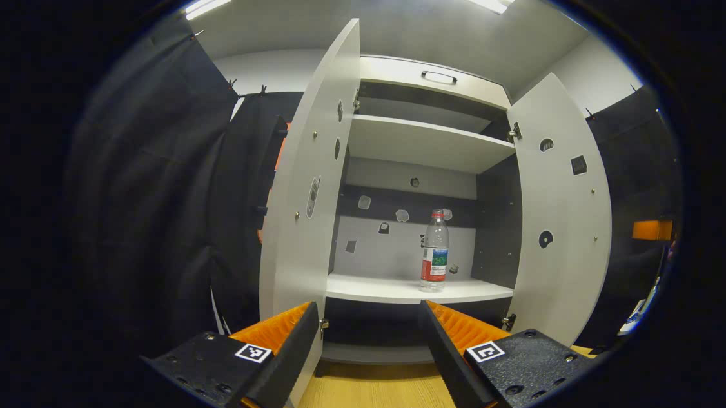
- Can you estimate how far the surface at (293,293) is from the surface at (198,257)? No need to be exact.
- 0.80 m
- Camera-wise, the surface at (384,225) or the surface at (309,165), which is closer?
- the surface at (309,165)
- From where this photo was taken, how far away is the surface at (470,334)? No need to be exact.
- 0.08 m
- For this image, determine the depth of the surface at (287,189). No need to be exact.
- 0.17 m
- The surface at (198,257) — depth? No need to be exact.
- 0.66 m
